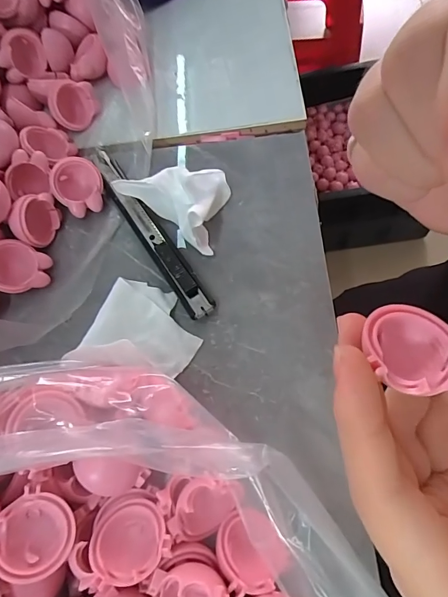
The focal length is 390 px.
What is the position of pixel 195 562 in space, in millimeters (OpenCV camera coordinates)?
(-11, 103, 149)

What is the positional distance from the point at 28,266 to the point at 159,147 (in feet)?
0.380

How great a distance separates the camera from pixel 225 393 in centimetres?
19.3

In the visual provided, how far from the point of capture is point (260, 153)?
247mm

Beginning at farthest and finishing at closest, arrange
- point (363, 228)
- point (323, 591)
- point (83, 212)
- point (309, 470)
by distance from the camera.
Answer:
point (363, 228), point (83, 212), point (309, 470), point (323, 591)

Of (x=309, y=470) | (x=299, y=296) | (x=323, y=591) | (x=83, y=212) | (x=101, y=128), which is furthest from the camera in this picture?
(x=101, y=128)

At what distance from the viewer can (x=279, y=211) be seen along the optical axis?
231 mm

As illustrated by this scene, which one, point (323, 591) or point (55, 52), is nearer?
point (323, 591)

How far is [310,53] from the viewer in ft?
3.734

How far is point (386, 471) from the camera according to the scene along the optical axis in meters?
0.103

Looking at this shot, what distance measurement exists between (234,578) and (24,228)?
199 mm

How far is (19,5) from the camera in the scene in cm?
26.3

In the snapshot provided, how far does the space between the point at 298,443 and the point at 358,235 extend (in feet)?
2.946

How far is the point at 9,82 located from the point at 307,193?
0.701 feet

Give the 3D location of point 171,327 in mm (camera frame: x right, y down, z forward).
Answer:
(-28, 15, 204)

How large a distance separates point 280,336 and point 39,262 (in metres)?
0.141

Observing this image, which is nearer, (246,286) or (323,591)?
(323,591)

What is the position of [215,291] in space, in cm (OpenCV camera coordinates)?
(-0.5, -0.4, 21.3)

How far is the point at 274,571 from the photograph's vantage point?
15.0 centimetres

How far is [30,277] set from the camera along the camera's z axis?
0.216 m

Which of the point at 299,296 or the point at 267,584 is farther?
the point at 299,296

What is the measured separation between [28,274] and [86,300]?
35 millimetres

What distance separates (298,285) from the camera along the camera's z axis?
0.690ft
